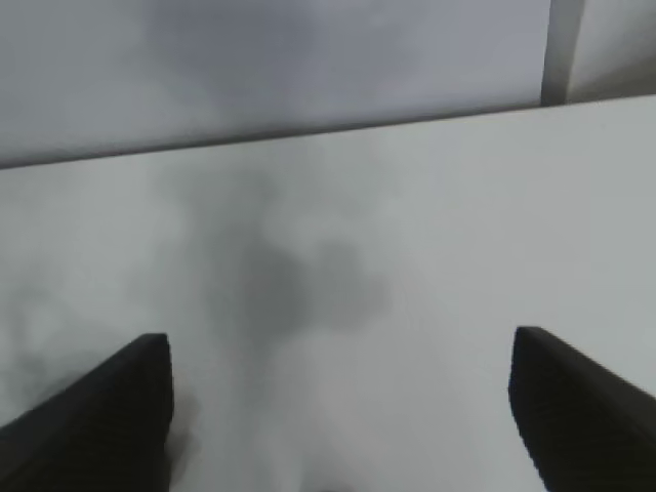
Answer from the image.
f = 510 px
> Is the spot at pixel (401, 22) set back farther from the camera than the spot at pixel (625, 65)? Yes or no?
no
> As seen in the photo, which lies farther from the camera: the spot at pixel (432, 457) or the spot at pixel (69, 74)?
the spot at pixel (69, 74)
> Between the spot at pixel (401, 22) and the spot at pixel (467, 218), what's the distance?
170 millimetres
